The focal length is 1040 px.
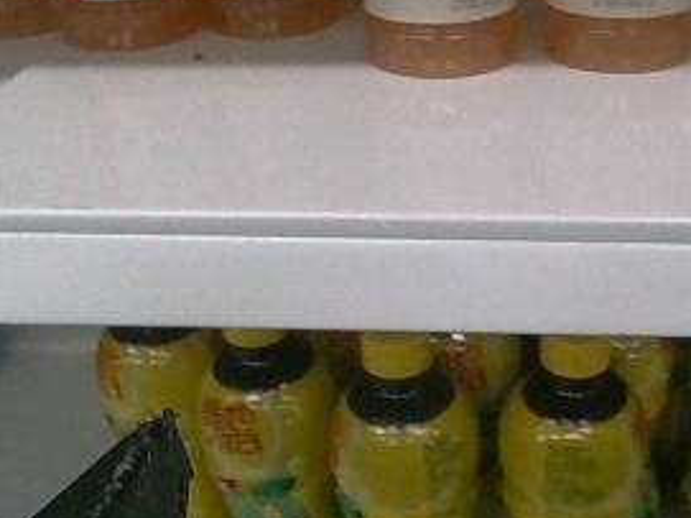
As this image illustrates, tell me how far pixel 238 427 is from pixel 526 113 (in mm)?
198

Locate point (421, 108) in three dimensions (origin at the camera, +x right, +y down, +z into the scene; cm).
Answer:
(2.9, -5.7, 38.4)

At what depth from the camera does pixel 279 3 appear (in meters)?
0.457

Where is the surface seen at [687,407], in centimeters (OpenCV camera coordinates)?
(18.1, 7.9, 52.7)

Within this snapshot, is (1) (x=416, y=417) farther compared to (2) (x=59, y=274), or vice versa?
(1) (x=416, y=417)

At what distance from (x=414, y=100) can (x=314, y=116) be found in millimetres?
38

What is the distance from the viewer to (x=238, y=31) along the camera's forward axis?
1.526 feet

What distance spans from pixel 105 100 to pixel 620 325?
0.719 ft

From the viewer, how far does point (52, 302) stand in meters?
0.338

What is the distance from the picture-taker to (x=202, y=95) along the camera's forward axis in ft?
1.337

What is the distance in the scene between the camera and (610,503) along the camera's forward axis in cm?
43.4

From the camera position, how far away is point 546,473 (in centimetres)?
43.1

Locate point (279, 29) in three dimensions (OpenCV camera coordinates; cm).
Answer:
(-2.8, -10.2, 46.2)

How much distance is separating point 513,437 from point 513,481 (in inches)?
0.84

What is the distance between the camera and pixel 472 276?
1.010ft

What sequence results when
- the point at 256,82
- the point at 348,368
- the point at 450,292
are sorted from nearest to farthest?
the point at 450,292, the point at 256,82, the point at 348,368

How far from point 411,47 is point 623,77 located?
0.085 metres

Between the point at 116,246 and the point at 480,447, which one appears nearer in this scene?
the point at 116,246

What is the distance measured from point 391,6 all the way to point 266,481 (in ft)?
0.730

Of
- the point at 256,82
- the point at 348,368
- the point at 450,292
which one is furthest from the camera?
the point at 348,368

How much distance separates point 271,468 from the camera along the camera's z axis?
0.478 m

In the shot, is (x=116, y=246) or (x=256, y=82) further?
(x=256, y=82)

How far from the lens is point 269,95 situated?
40.4 cm
